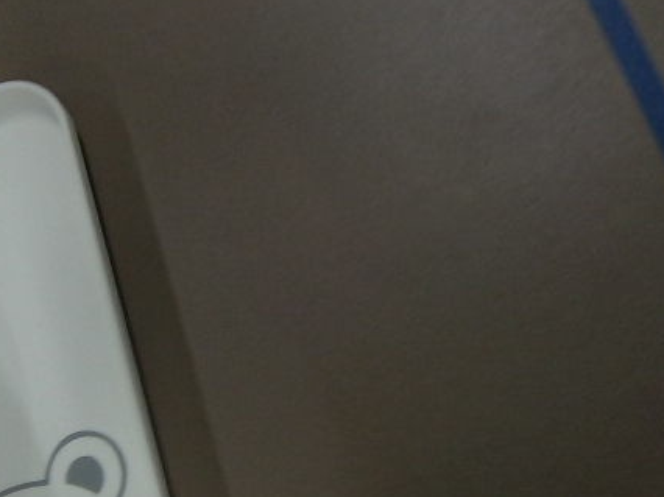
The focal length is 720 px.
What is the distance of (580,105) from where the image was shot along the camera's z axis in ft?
0.84

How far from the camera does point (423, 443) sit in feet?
0.81

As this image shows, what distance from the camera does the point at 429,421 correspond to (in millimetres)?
249

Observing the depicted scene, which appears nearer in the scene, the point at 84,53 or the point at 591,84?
the point at 591,84

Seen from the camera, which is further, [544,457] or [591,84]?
[591,84]

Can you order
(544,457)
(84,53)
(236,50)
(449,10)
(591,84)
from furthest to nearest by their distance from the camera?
(84,53), (236,50), (449,10), (591,84), (544,457)

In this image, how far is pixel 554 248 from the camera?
0.820 feet

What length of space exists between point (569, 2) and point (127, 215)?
190 mm

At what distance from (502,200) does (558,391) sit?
0.07 m

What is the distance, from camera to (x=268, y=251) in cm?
27.8

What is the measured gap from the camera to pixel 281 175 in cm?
28.3

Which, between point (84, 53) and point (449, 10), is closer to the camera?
point (449, 10)

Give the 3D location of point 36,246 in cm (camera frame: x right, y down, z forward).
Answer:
(-12.7, -0.1, 30.7)

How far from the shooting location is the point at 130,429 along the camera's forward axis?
27.7cm

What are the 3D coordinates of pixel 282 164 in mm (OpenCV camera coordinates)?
(-19, -33, 284)

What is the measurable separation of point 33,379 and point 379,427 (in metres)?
0.15

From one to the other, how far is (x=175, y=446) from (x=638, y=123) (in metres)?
0.20

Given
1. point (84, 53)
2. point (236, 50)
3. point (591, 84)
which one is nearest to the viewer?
point (591, 84)

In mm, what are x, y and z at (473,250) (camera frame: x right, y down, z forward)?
(50, 1, 257)

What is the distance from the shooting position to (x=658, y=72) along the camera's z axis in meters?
0.25

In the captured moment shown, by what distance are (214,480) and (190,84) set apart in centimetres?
16.1

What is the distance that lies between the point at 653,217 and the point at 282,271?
5.16 inches

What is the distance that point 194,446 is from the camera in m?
0.27
